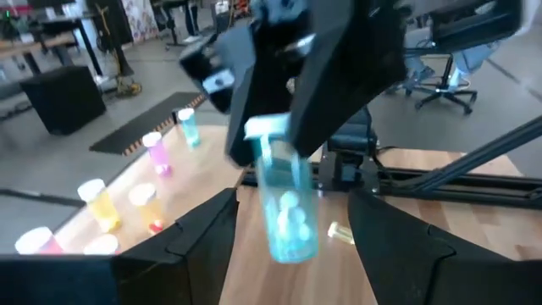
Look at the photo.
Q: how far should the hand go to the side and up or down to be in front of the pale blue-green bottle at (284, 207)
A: left 0.6 centimetres, down 0.1 centimetres
